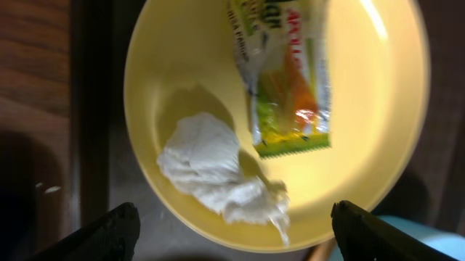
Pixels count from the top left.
What's the distance between the gripper's fingertips and the round yellow plate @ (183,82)? Answer in cm. Tell me briefly.

About 7.7 cm straight-line.

